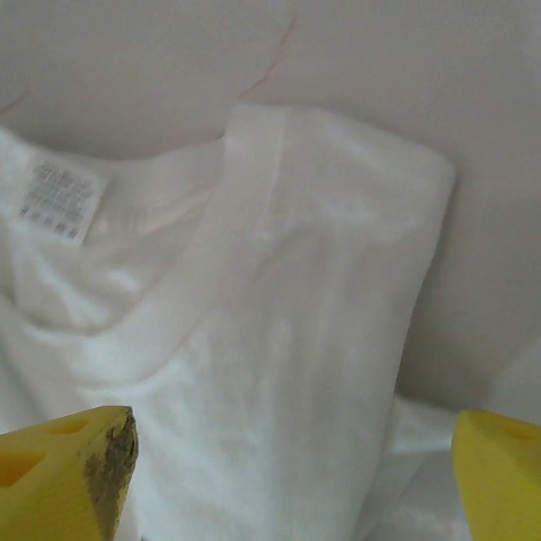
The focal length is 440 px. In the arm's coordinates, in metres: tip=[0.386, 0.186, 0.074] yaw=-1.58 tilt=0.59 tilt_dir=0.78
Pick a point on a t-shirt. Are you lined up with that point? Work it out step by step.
T-shirt: pixel (231, 298)
Going straight down, the gripper lands at: (353, 376)
Offset right in the image ≈ -0.038 m
Offset up in the image ≈ 0.022 m
Image right, in the arm's axes = (cos(yaw), sin(yaw)) = (cos(-1.58), sin(-1.58)) = (-0.009, -1.000)
Image up, in the arm's axes = (-sin(yaw), cos(yaw)) = (1.000, -0.009)
Move = offset right × image right + offset up × image up = -0.038 × (-0.009, -1.000) + 0.022 × (1.000, -0.009) = (0.022, 0.038) m
Target = tip + move = (0.386, 0.186) + (0.022, 0.038) = (0.408, 0.224) m
Distance to move = √(0.022² + 0.038²) = 0.044 m
Lined up (within 0.02 m)? 0.044 ≥ 0.02, so no
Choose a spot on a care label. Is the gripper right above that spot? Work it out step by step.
Care label: pixel (63, 192)
Going straight down, the gripper lands at: (353, 376)
Offset right in the image ≈ -0.104 m
Offset up in the image ≈ 0.057 m
Image right, in the arm's axes = (cos(yaw), sin(yaw)) = (cos(-1.58), sin(-1.58)) = (-0.009, -1.000)
Image up, in the arm's axes = (-sin(yaw), cos(yaw)) = (1.000, -0.009)
Move = offset right × image right + offset up × image up = -0.104 × (-0.009, -1.000) + 0.057 × (1.000, -0.009) = (0.058, 0.103) m
Target = tip + move = (0.386, 0.186) + (0.058, 0.103) = (0.444, 0.289) m
Distance to move = √(0.058² + 0.103²) = 0.118 m
Lined up (within 0.02 m)? 0.118 ≥ 0.02, so no
